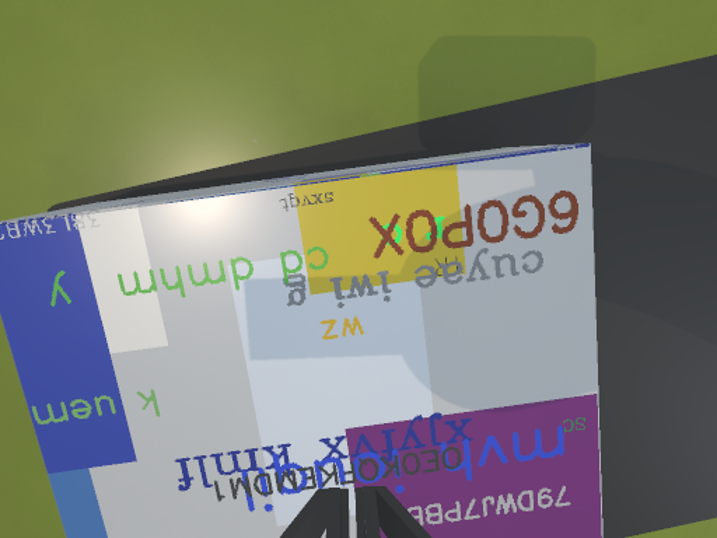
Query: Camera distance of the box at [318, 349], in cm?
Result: 14.4 cm from the camera.
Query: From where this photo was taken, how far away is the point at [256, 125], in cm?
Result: It's roughly 20.0 cm from the lens.
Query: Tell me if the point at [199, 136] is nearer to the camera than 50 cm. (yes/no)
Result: yes
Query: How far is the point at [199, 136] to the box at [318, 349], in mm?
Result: Around 105 mm, point to point.
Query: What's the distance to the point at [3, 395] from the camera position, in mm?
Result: About 219 mm.
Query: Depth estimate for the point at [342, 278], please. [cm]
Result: It's 14.0 cm away.
